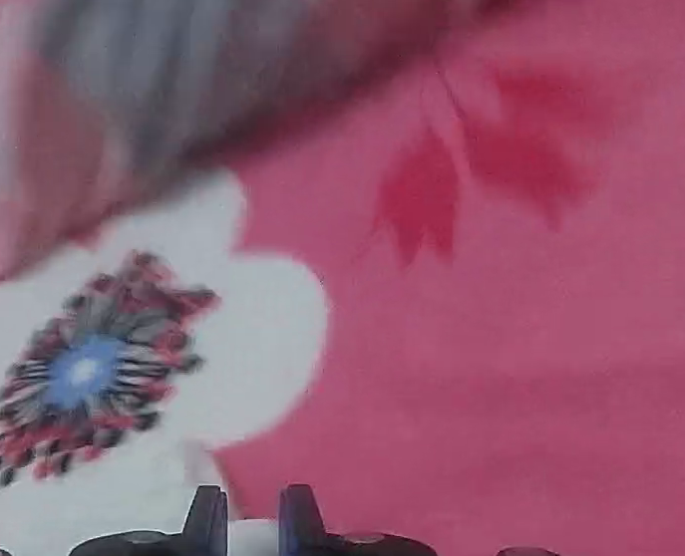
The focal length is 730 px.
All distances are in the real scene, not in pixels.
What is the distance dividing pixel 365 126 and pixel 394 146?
2.8cm

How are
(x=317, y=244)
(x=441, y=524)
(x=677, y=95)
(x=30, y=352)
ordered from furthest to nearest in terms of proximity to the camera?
1. (x=30, y=352)
2. (x=317, y=244)
3. (x=677, y=95)
4. (x=441, y=524)

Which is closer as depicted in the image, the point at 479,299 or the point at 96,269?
the point at 479,299

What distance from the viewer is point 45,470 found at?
283 millimetres

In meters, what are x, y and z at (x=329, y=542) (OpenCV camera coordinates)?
(-0.001, 0.035, 0.093)

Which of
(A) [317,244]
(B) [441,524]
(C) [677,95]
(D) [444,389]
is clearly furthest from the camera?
(A) [317,244]

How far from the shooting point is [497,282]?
239 millimetres

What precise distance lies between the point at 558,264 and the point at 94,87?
0.840 ft

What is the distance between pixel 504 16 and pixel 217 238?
0.590 ft

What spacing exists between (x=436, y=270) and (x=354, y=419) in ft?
0.206

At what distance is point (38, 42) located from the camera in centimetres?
35.3

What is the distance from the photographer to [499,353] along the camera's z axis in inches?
8.59

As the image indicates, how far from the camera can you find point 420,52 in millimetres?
362

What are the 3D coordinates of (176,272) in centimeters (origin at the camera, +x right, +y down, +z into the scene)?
(-7.7, -0.3, 33.8)

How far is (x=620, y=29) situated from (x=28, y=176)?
32.1cm

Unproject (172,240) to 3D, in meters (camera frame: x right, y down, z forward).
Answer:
(-0.083, -0.019, 0.359)

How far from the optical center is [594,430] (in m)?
0.183

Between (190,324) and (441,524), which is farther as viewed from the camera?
(190,324)

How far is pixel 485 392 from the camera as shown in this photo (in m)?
0.210

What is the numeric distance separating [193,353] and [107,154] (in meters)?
0.155

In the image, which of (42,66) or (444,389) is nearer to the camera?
(444,389)

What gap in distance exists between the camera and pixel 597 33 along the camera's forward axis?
1.000 ft

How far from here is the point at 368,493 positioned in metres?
0.203
